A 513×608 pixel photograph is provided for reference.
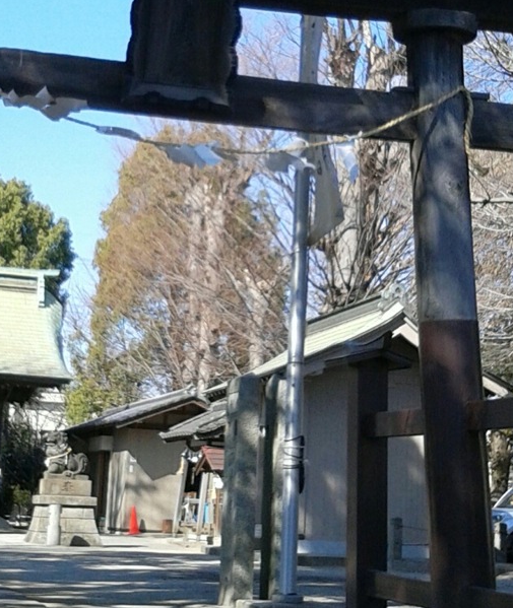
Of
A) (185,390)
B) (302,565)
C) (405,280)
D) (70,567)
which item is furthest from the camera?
(185,390)

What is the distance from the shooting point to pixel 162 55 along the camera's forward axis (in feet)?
22.6

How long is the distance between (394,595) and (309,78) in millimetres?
6026

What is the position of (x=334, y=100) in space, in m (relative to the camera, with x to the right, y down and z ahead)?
(0.48, -1.25, 7.12)

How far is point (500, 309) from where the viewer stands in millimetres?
24313

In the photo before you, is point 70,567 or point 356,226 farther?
point 356,226

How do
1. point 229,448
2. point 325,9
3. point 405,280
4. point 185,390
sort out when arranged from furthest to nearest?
point 185,390
point 405,280
point 229,448
point 325,9

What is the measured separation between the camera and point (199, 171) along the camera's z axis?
27.8 metres

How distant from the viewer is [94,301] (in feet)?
117

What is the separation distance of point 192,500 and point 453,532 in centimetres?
2241

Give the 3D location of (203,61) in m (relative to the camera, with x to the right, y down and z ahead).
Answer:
(-0.32, -1.46, 6.94)

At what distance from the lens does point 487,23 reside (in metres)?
7.58

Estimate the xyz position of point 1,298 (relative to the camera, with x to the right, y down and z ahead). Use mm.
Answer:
(-6476, -129, 29406)

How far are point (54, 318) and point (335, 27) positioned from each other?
11.2m

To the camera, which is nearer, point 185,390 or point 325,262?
point 325,262

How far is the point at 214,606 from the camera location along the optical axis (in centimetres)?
1129

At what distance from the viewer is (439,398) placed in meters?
6.88

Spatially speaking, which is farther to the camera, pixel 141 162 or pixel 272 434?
pixel 141 162

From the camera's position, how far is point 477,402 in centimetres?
676

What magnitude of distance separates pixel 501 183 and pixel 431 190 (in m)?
15.3

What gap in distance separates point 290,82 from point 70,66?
4.43 feet

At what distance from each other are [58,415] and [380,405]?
4618 centimetres

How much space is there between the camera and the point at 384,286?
2466cm
